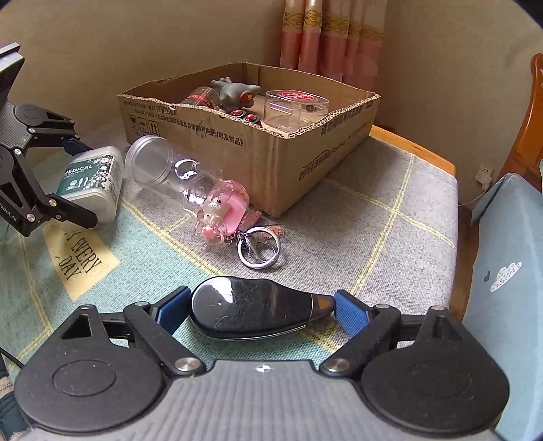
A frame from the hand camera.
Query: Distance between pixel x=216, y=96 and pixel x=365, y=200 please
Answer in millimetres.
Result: 221 millimetres
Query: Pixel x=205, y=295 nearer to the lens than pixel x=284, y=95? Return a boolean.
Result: true
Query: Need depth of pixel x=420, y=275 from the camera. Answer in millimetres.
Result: 179 millimetres
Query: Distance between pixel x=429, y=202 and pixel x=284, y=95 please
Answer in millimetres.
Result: 219 millimetres
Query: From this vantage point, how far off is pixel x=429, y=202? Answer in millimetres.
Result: 248 millimetres
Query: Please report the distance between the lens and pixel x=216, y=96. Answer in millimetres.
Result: 285 millimetres
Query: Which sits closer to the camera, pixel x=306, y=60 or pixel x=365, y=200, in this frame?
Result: pixel x=365, y=200
